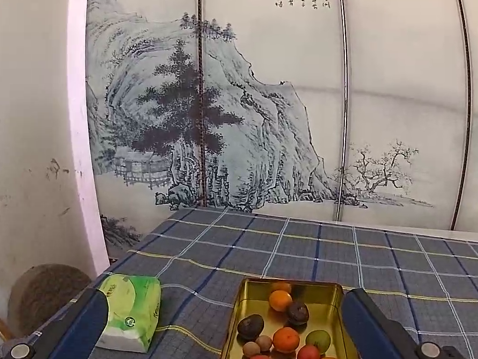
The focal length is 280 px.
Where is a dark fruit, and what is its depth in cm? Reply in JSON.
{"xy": [250, 326], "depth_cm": 38.7}
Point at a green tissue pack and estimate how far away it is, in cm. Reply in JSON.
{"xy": [134, 297], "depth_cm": 39.6}
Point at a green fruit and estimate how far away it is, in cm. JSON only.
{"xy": [318, 338], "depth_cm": 34.6}
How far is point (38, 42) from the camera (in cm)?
74.0
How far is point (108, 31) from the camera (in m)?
0.855
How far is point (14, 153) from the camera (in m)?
0.762
